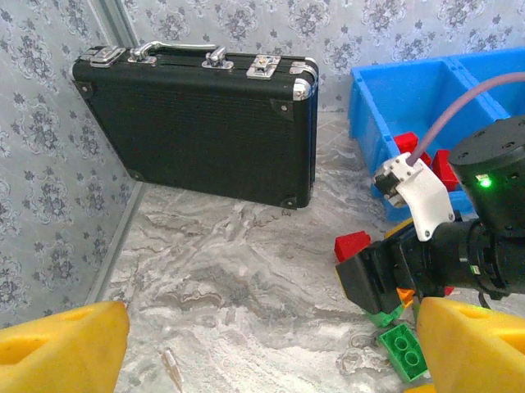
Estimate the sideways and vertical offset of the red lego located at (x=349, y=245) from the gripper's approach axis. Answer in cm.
10 centimeters to the right; 15 centimeters down

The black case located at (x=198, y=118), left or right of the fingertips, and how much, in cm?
8 centimeters to the left

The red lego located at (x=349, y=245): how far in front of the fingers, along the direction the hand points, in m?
0.27 meters

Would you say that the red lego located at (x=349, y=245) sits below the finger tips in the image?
no

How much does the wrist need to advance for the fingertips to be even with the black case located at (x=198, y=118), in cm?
31 centimeters

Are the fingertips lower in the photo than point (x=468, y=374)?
no

